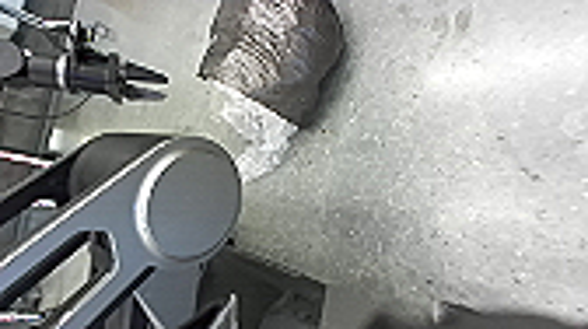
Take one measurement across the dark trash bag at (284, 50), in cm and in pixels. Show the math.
Physical size: about 25.9 cm
Edges: (217, 19), (328, 71)
Apparent size = sqrt((328 - 217)^2 + (71 - 19)^2) = 123 px
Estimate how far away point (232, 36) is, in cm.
62.8
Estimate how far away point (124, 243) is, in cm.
26.7
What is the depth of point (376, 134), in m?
0.615
